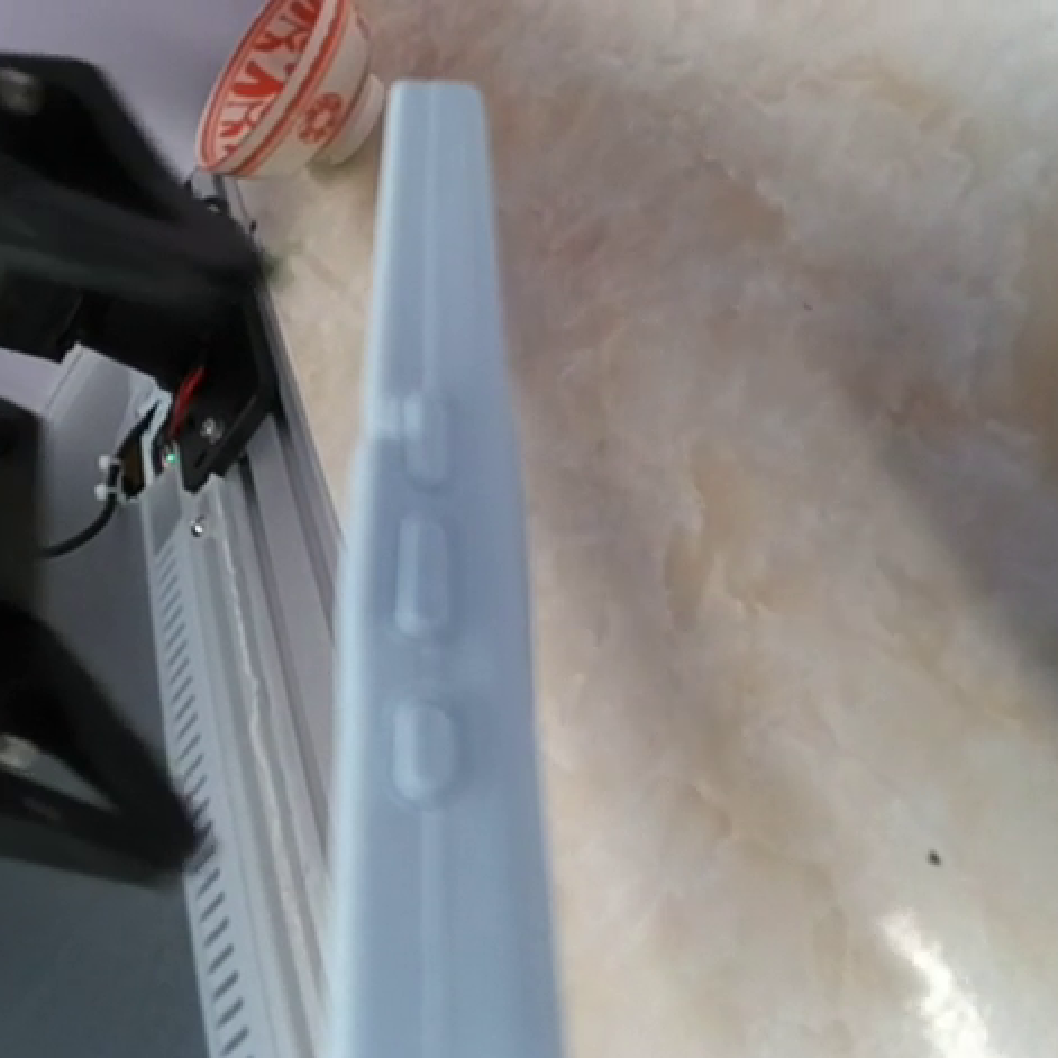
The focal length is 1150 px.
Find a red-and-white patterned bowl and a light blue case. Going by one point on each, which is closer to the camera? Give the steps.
Red-and-white patterned bowl: pixel (297, 99), depth ≈ 48.6 cm
Light blue case: pixel (441, 964), depth ≈ 5.4 cm
Compare the depths: 5.4 < 48.6
Closer: light blue case
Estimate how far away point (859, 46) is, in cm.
29.4
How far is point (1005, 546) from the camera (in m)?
0.216
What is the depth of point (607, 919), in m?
0.265
